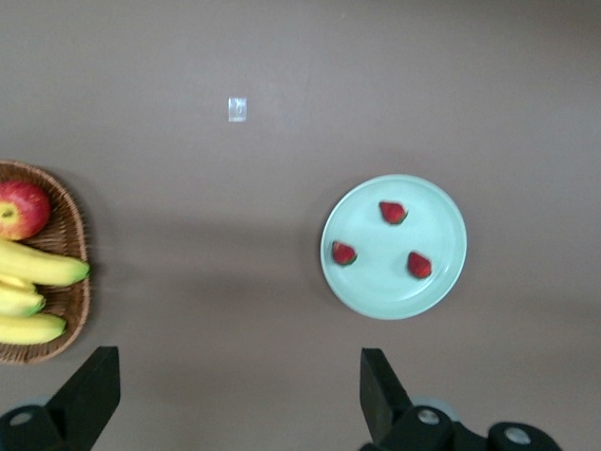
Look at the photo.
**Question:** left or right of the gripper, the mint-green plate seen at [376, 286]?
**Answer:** Right, I think.

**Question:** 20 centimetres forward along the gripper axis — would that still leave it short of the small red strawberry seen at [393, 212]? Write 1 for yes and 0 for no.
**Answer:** 1

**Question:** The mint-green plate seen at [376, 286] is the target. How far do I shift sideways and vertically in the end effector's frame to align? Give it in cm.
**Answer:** It's 16.3 centimetres to the right and 9.1 centimetres down in the gripper's frame.

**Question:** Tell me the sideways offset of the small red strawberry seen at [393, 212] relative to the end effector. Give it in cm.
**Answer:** Roughly 17.6 centimetres to the right.

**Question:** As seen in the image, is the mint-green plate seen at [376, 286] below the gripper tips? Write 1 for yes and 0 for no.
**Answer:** 0.

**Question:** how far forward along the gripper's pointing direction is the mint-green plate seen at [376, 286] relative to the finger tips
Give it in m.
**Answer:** 0.399 metres.

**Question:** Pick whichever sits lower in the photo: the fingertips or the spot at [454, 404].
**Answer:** The spot at [454, 404] is lower in the photo.

